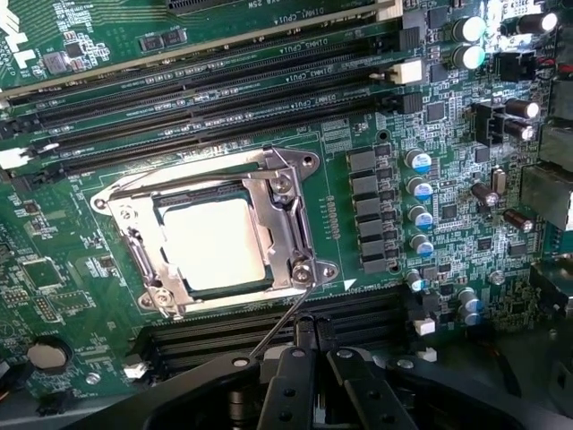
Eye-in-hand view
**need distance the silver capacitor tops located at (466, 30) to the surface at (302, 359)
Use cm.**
12.3

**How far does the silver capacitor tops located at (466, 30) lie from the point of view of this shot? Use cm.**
12.2

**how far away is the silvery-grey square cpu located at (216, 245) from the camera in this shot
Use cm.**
15.9

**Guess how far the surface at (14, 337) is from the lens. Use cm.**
19.3

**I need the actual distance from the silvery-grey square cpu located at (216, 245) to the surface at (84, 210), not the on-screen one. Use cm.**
6.3

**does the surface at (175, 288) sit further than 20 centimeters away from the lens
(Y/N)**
N.

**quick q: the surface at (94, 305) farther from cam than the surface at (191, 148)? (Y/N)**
Y.

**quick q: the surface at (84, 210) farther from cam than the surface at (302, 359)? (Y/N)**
Y.

